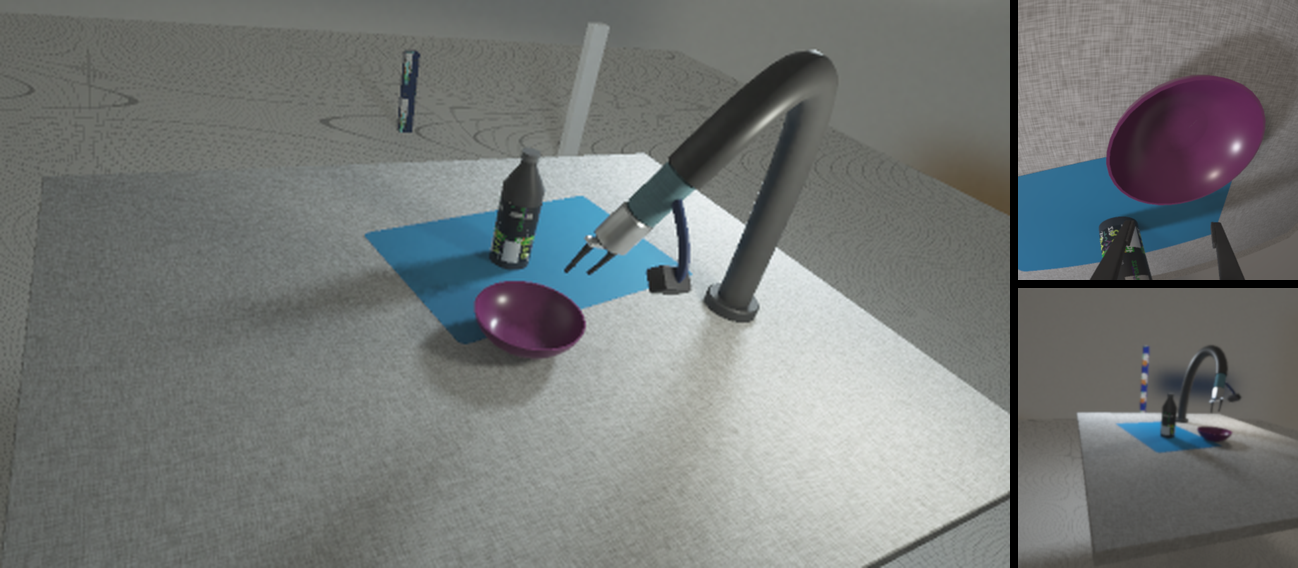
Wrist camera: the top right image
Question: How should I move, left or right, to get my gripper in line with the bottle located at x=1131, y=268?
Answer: Left, judging by the image.

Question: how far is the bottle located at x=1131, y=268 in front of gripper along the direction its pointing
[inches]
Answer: The bottle located at x=1131, y=268 is 3.0 in ahead.

